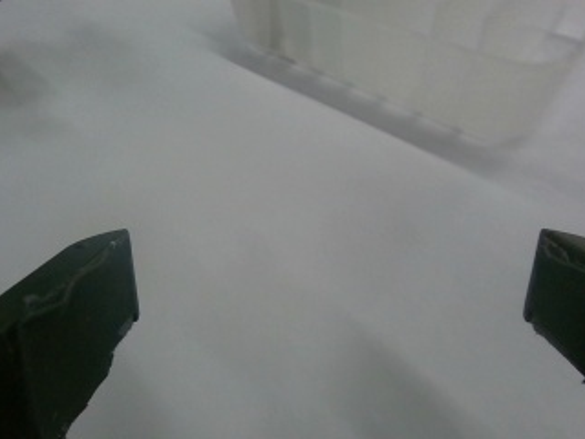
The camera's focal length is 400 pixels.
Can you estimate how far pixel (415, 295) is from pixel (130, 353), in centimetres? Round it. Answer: Somewhere around 12 cm.
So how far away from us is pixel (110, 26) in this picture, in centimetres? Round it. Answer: Maybe 34 cm.
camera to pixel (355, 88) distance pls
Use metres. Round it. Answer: Around 0.25 m.
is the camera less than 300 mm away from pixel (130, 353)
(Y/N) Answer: Y.
